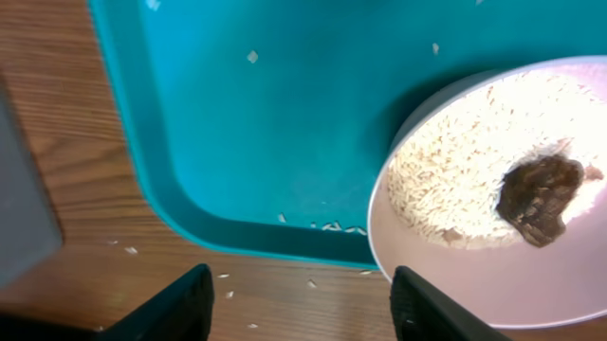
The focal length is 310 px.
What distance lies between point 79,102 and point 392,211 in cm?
19.3

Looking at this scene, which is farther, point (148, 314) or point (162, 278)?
point (162, 278)

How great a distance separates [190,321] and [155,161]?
127mm

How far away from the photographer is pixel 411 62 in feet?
0.475

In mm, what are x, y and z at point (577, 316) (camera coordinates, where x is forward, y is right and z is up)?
(138, 125, -67)

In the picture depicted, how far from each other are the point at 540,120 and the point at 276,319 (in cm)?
21.7

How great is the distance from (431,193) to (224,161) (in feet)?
0.382

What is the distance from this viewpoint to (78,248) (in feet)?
0.791

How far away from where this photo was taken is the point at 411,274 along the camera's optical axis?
85mm

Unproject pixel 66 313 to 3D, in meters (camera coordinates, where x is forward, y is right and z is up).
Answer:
(0.285, -0.219, -0.135)

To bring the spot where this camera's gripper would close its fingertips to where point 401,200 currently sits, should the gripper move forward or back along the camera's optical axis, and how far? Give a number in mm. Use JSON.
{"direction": "forward", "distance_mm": 68}

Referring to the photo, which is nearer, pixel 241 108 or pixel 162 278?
pixel 241 108

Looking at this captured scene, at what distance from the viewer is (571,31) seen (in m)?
0.130

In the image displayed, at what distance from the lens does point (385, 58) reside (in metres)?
0.146

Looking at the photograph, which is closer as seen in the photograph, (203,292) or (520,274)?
(203,292)

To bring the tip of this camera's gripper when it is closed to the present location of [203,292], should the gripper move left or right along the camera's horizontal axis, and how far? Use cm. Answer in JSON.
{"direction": "left", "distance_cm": 2.8}

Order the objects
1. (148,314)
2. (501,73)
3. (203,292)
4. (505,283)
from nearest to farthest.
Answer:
1. (148,314)
2. (203,292)
3. (501,73)
4. (505,283)

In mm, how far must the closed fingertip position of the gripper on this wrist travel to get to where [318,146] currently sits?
90

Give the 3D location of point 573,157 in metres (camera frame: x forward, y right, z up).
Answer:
(0.136, 0.122, 0.005)

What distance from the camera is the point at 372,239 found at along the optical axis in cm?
13.4

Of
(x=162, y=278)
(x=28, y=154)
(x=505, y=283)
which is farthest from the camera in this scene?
(x=162, y=278)

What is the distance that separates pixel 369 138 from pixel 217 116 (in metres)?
0.084

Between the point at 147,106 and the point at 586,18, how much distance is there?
210 mm

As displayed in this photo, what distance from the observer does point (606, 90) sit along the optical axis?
12.3cm

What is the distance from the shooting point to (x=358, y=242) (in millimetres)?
190

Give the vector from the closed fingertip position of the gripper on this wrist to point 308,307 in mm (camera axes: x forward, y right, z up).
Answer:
(136, 6, -69)

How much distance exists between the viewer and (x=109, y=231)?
0.227 m
